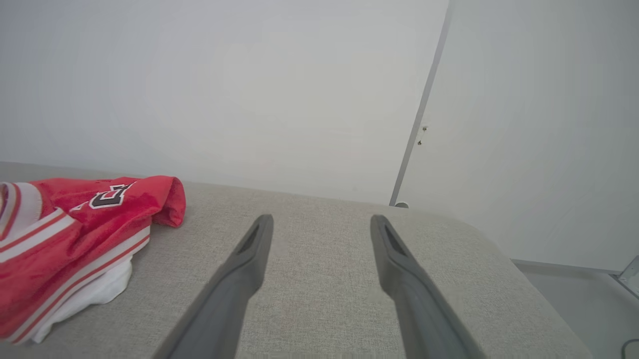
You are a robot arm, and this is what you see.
the spot at (342, 172) to the garment at (64, 234) dist (inches): 20.2
the spot at (251, 75) to the spot at (281, 43) dist (inches): 3.5
the spot at (339, 258) to the spot at (342, 48) dist (inches): 16.2
